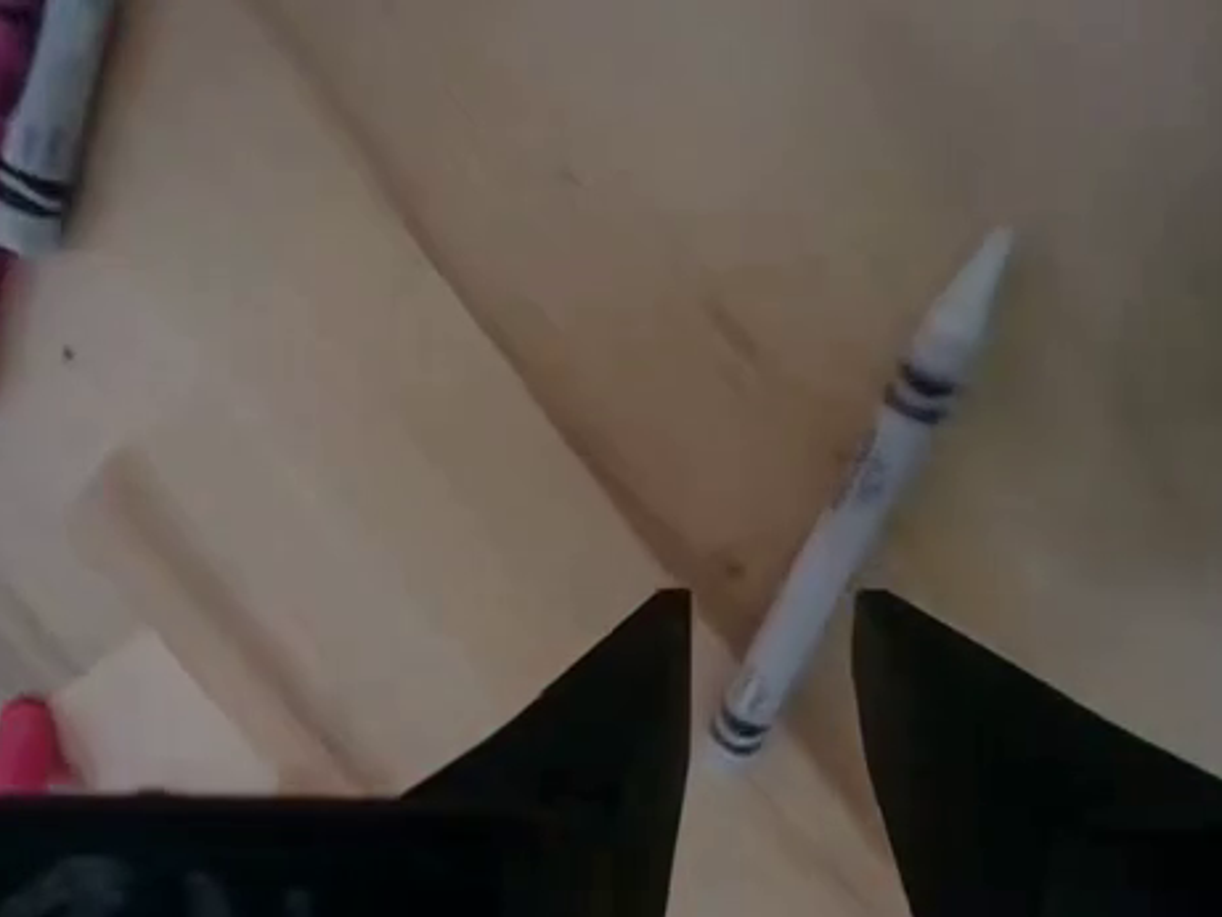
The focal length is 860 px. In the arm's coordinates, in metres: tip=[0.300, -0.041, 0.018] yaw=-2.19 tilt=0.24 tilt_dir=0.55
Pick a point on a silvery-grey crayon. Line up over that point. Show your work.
Silvery-grey crayon: at (857, 504)
Spot straight below the gripper: (802, 577)
Error right in the picture ≈ 0.008 m
Error up in the picture ≈ 0.012 m
Picture right, in the arm's axes = (cos(yaw), sin(yaw)) = (cos(-2.19), sin(-2.19)) = (-0.580, -0.814)
Picture up, in the arm's axes = (-sin(yaw), cos(yaw)) = (0.814, -0.580)
Move = error right · picture right + error up · picture up = 0.008 · (-0.580, -0.814) + 0.012 · (0.814, -0.580) = (0.005, -0.013) m
New position = tip + move = (0.300, -0.041) + (0.005, -0.013) = (0.305, -0.054) m
Length of the move = √(0.005² + (-0.013)²) = 0.014 m
Lined up to begin with (within 0.02 m)? 0.014 < 0.02, so yes
